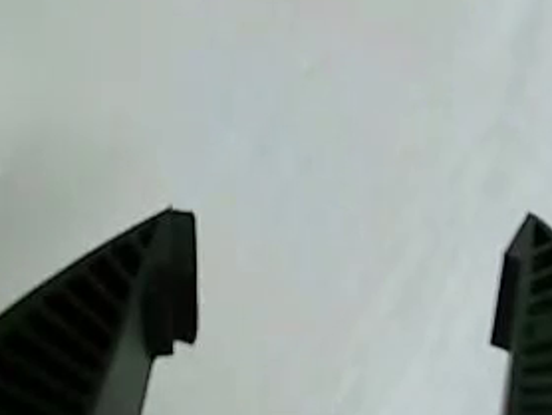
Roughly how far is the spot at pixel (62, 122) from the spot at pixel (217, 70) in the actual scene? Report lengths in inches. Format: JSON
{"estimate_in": 1.5}
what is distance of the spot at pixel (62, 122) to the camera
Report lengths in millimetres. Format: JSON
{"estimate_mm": 206}
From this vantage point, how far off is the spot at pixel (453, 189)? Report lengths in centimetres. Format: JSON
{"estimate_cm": 21.1}
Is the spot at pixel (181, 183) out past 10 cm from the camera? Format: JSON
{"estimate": true}
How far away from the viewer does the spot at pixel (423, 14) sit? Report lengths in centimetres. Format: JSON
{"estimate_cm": 19.9}
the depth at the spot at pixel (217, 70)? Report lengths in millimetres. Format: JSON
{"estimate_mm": 202}
